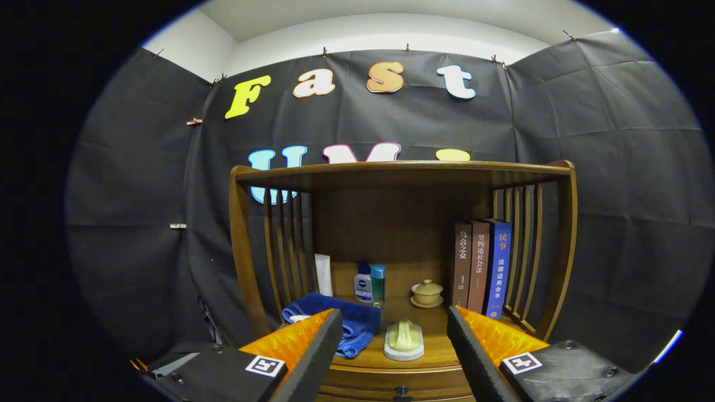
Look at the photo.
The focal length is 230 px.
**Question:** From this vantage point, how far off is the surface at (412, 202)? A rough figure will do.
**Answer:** roughly 63 cm

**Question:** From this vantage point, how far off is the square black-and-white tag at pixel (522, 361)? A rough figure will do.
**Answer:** roughly 4 cm

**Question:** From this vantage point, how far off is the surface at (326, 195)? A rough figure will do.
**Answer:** roughly 68 cm

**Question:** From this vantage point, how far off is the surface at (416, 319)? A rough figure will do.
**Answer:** roughly 46 cm

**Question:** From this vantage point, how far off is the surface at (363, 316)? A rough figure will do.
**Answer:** roughly 41 cm

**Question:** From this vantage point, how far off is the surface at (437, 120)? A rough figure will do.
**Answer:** roughly 98 cm

